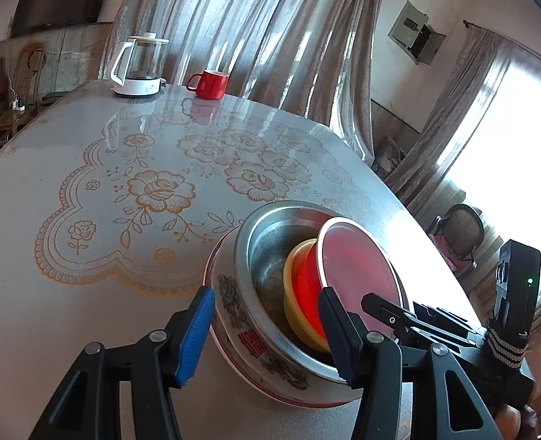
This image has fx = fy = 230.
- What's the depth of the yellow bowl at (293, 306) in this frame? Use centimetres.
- about 16 cm
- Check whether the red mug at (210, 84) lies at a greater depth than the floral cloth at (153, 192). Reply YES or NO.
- YES
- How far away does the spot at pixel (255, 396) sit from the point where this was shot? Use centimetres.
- about 14 cm
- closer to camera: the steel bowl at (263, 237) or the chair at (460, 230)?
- the steel bowl
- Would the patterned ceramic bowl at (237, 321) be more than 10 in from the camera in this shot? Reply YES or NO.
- NO
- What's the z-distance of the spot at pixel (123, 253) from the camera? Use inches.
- about 7 in
